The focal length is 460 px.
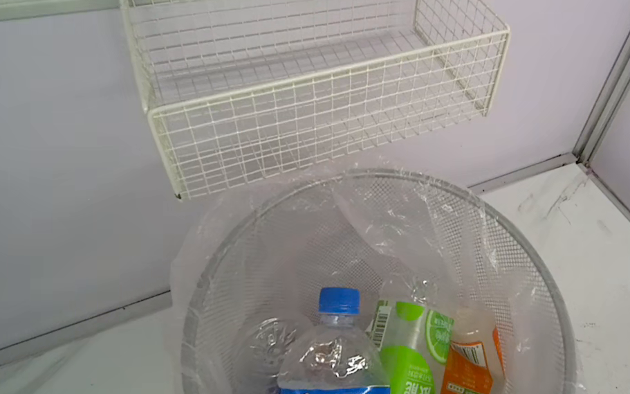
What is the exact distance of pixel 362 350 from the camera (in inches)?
13.61

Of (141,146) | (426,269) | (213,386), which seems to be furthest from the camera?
(141,146)

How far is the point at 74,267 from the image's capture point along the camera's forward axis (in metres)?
0.609

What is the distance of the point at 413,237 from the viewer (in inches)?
16.54

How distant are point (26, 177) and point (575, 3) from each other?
0.665 meters

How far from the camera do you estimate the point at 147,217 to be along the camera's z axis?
1.943 ft

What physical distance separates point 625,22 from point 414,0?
0.408 m

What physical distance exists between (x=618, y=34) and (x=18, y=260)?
0.844 m

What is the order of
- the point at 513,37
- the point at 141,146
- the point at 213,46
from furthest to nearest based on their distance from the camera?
1. the point at 513,37
2. the point at 141,146
3. the point at 213,46

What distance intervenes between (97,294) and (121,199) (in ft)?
0.495

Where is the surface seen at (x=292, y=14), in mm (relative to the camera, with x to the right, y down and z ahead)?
(-17, -165, 467)

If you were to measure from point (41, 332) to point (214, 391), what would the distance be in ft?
1.430

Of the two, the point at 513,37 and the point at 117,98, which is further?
the point at 513,37

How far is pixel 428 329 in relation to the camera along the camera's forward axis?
35.8 cm

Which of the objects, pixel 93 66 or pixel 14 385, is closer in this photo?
pixel 93 66

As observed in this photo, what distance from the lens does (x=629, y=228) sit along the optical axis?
699mm

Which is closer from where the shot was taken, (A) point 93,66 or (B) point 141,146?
(A) point 93,66

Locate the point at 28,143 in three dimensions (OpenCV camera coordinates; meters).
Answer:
(-0.246, -0.044, 0.486)

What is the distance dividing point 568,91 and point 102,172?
67.4 centimetres

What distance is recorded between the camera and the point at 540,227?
2.321ft

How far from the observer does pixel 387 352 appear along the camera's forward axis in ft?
1.170

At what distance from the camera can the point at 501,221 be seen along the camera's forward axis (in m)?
0.363

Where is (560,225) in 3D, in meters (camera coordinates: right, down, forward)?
(0.408, 0.044, 0.708)
